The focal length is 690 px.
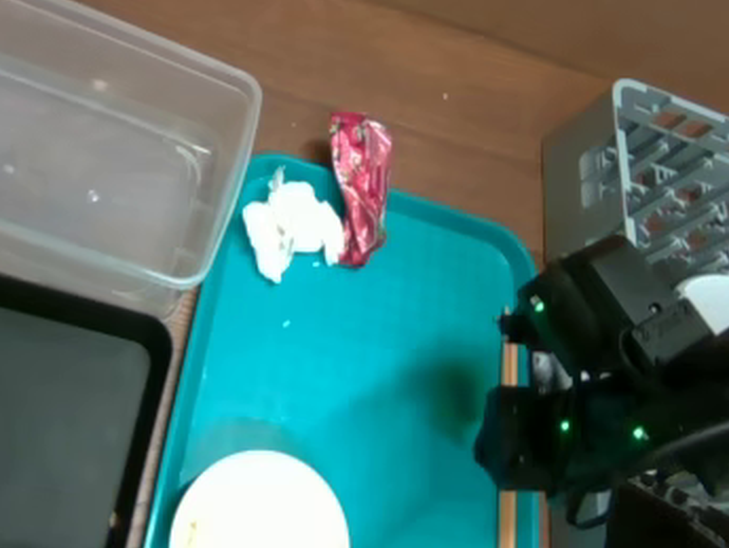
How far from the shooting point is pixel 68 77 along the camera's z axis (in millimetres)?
536

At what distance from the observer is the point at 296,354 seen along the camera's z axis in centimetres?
55.2

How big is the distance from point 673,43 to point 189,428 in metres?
0.662

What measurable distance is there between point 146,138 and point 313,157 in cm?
15.4

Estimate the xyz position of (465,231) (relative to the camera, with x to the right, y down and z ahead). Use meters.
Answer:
(0.094, -0.040, 0.666)

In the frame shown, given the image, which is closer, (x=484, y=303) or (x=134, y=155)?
(x=134, y=155)

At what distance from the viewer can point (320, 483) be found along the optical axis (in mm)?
483

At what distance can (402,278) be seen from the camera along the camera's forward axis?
0.621m

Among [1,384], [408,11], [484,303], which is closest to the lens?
[1,384]

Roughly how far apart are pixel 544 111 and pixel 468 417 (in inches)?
14.78

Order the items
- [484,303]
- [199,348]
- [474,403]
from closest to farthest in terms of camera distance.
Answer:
[199,348]
[474,403]
[484,303]

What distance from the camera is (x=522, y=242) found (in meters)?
0.699

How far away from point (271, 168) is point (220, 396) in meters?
0.204

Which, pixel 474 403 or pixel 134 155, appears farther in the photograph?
pixel 474 403

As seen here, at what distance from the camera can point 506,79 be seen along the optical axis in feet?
2.566

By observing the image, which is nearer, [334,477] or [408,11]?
[334,477]

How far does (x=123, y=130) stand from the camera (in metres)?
0.558

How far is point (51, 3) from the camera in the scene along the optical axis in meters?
0.469

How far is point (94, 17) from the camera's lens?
0.477 meters

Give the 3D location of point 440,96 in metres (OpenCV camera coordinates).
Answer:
(0.078, -0.186, 0.729)

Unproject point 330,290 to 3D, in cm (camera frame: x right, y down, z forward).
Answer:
(-3.0, 1.4, 58.6)

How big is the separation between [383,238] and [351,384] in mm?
131

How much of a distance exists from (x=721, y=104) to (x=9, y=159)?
0.804m
